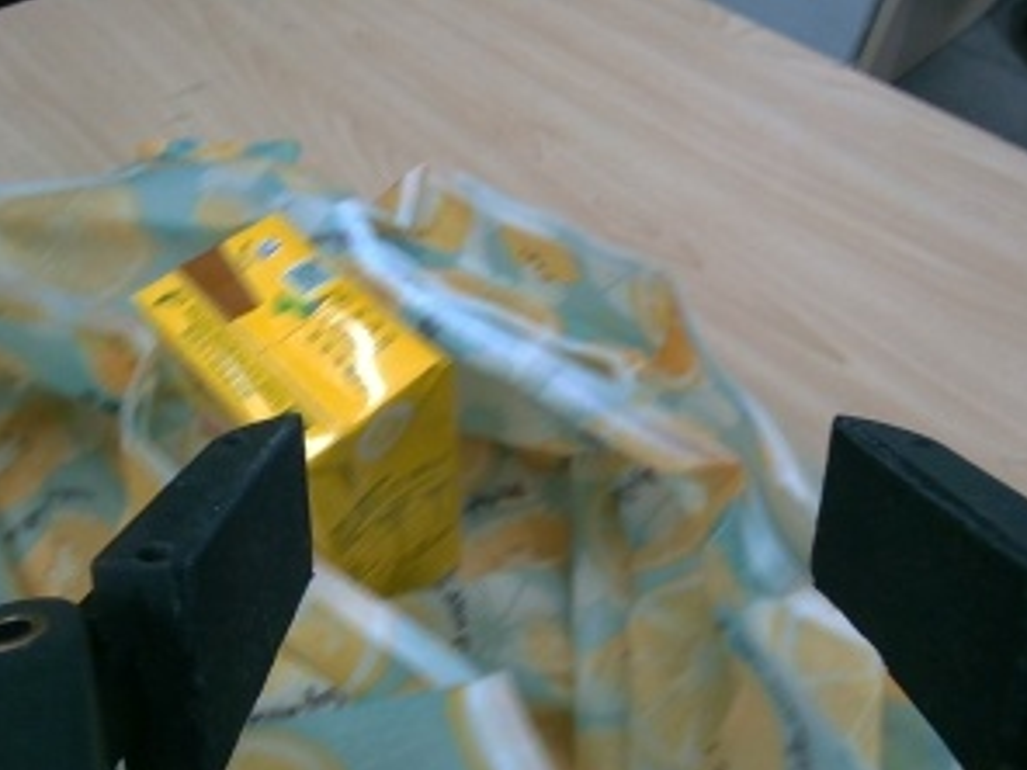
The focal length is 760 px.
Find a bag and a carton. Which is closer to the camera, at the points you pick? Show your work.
Bag: pixel (633, 570), depth ≈ 21.5 cm
Carton: pixel (320, 369), depth ≈ 15.4 cm
Depths: 15.4 < 21.5
Closer to the camera: carton
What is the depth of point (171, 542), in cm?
6.8
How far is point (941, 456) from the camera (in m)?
0.087
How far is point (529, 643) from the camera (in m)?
0.218
